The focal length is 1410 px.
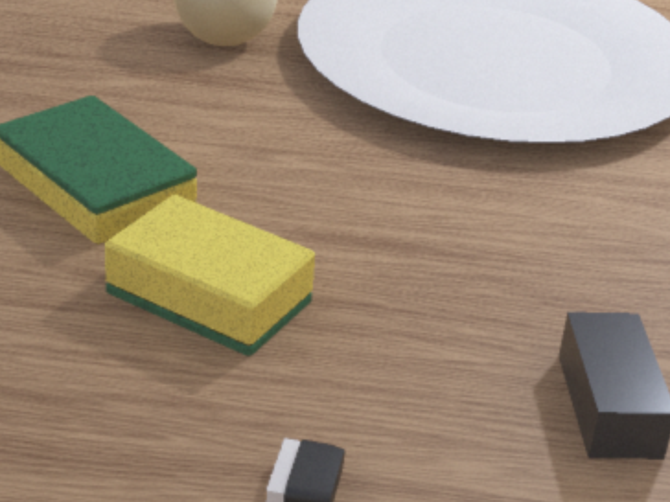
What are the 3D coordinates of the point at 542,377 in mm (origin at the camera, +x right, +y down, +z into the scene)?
(97, 60, 660)

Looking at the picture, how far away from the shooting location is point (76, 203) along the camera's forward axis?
0.724 metres

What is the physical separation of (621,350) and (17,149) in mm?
335

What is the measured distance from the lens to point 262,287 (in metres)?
0.652

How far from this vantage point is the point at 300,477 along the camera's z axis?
576 millimetres

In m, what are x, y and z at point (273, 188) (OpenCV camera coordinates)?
(-0.034, -0.035, 0.781)

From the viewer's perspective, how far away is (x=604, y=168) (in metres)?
0.824

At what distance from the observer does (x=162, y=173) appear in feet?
2.424

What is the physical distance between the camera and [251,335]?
0.651m

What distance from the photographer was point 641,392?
24.17 inches

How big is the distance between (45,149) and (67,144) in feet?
0.041

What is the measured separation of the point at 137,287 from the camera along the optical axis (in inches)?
26.62

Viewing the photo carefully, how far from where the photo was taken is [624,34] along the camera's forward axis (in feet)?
3.130

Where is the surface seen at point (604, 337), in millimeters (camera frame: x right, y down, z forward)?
(124, 40, 645)
